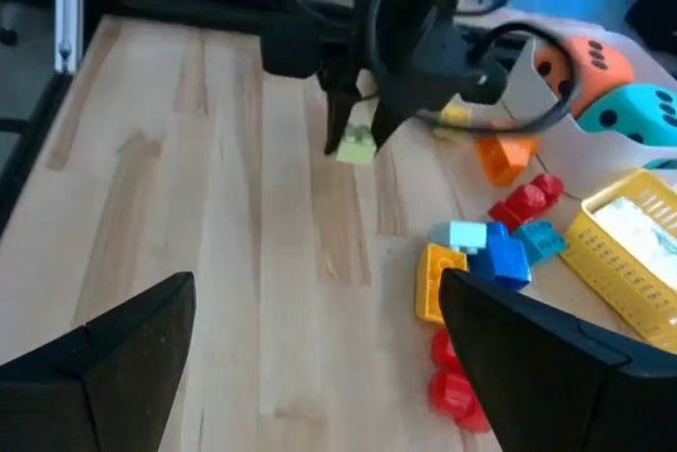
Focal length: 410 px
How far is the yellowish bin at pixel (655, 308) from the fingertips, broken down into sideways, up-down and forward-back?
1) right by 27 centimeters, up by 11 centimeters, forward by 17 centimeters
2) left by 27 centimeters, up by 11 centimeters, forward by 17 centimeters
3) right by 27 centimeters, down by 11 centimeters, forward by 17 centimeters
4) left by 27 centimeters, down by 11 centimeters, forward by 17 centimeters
3
